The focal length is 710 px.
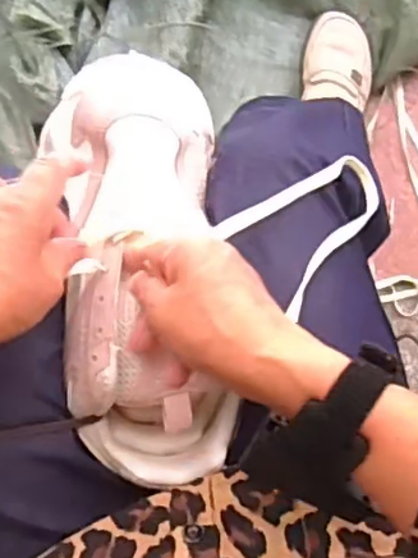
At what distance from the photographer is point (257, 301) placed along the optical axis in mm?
352

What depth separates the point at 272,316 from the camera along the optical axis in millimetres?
347

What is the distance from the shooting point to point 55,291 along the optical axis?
1.240 ft

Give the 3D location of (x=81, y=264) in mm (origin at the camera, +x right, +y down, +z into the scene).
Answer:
(-70, -7, 416)

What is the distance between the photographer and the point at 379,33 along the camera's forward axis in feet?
3.027

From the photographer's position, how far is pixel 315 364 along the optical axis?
31.7cm

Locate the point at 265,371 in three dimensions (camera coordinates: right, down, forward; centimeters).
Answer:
(2.6, 4.3, 32.2)

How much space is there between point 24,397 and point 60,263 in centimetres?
8.8

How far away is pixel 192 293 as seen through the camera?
0.348 m

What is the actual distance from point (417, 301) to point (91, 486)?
1.932 feet

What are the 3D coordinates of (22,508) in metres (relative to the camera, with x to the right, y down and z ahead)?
(-0.106, 0.132, 0.415)

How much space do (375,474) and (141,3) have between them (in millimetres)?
757

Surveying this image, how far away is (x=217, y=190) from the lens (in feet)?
1.572

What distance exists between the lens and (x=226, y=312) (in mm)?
340

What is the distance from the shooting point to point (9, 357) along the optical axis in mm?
427
